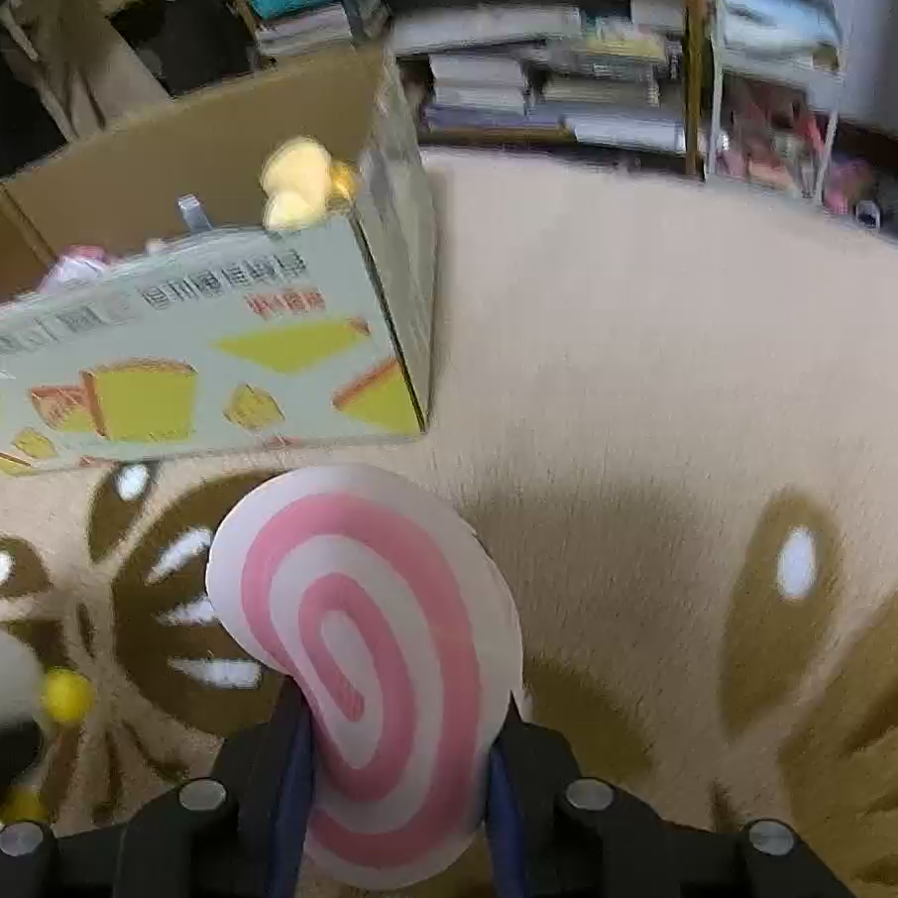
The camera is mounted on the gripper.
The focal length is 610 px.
How much is the distance from the pink spiral located at (368,656) to the yellow plush located at (302,177) in millimetres?
=> Approx. 195 mm.
Could you tell me whether the pink spiral located at (368,656) would fit into a gap 50 mm wide? Answer yes or no.
=> Yes.
What's the range from the camera to the yellow plush located at (302,177) in millimetres?
=> Approx. 210 mm.
how far away is the pink spiral located at (368,656) from the camera in this shot
[millimetres]
=> Approx. 98 mm.
